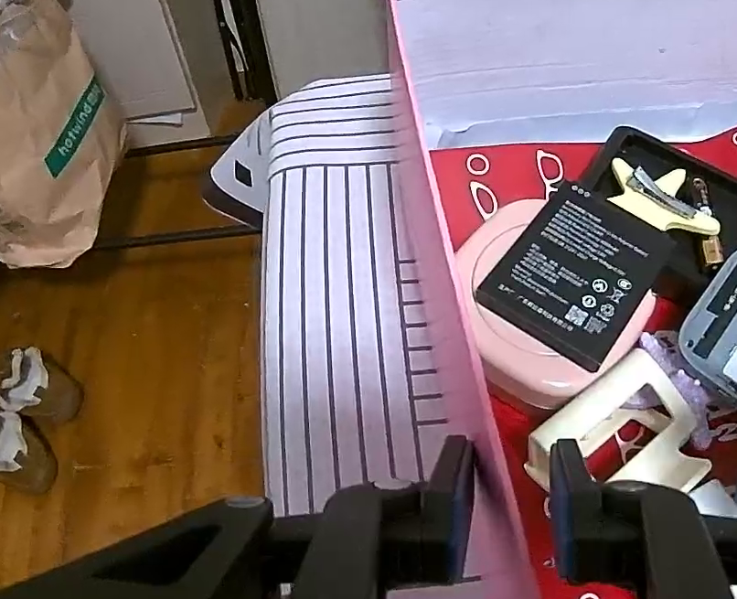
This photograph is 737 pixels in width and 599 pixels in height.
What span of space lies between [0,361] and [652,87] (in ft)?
3.634

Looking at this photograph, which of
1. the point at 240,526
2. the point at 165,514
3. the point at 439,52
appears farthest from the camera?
the point at 165,514

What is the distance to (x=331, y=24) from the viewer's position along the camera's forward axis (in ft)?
3.410

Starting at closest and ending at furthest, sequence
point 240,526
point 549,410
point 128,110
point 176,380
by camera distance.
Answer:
point 240,526
point 549,410
point 176,380
point 128,110

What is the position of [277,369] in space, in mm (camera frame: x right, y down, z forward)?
(-38, 28, 277)

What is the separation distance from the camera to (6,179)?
85.6 cm

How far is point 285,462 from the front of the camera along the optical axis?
0.255 meters

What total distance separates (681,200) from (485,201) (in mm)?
85

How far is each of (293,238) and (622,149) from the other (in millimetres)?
153

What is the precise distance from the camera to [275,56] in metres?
1.094

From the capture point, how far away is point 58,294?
3.888 feet

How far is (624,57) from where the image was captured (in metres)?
0.278

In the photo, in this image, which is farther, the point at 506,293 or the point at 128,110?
the point at 128,110

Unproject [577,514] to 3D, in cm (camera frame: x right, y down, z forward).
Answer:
(3.3, 3.5, 10.3)

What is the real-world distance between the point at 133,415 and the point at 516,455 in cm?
92.0

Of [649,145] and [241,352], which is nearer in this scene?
[649,145]

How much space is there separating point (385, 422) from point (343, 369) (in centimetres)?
2.9

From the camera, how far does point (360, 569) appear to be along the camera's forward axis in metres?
0.077

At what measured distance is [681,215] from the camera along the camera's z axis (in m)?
0.251

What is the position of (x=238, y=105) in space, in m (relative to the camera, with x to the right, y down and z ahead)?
(-0.282, -0.398, 1.377)

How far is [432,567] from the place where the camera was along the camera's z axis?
9.5 cm

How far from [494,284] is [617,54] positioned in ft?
0.426

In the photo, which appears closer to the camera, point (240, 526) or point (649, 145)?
point (240, 526)
